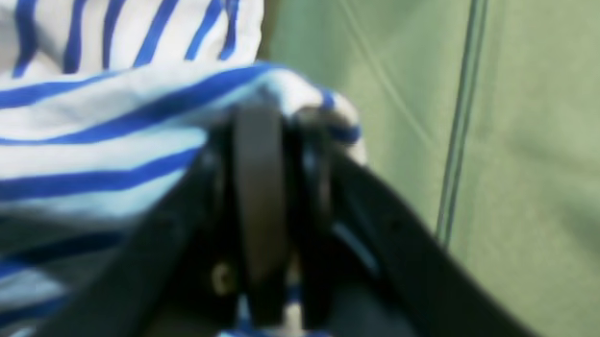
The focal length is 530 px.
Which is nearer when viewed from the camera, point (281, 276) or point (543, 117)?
point (281, 276)

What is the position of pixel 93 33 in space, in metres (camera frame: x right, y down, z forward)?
(-0.078, -0.051, 0.198)

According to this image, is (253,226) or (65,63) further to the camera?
(65,63)

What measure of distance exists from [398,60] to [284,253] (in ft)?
0.52

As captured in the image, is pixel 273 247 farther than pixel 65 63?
No

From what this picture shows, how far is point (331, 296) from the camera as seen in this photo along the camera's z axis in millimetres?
96

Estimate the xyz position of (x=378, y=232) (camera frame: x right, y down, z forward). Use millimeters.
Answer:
(12, 10, 81)

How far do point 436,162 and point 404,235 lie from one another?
0.15 m

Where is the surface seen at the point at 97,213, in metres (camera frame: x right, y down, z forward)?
(-0.054, 0.012, 0.139)

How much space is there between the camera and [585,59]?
0.802 feet

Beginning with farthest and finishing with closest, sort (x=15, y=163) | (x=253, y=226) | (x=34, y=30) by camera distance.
(x=34, y=30), (x=15, y=163), (x=253, y=226)

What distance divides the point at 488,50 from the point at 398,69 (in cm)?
4.3

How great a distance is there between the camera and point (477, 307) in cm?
6.6

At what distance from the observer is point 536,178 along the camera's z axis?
22.6 cm

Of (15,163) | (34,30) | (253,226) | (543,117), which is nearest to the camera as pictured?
(253,226)

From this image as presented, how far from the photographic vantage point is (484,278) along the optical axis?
0.21 meters

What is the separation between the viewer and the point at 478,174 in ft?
0.74

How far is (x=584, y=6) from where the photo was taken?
0.25m

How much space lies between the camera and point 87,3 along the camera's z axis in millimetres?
197

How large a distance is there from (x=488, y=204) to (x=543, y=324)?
51 millimetres

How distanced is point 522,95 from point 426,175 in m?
0.06

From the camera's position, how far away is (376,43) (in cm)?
23.8

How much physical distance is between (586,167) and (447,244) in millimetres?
71
